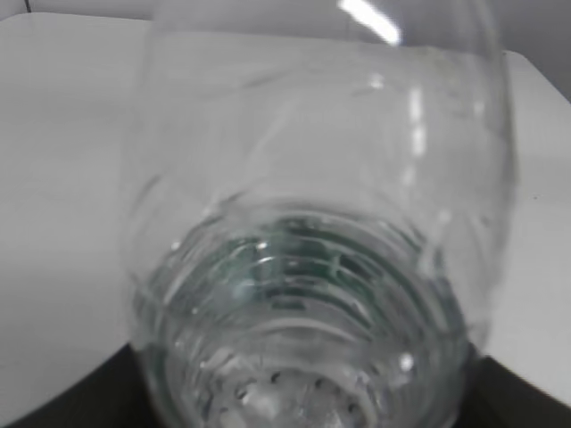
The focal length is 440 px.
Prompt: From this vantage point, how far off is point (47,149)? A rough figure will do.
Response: Roughly 0.30 m

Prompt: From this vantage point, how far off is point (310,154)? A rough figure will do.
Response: Roughly 0.30 m

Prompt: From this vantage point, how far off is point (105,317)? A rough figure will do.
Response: Roughly 0.19 m

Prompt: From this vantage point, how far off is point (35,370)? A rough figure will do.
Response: Roughly 0.17 m

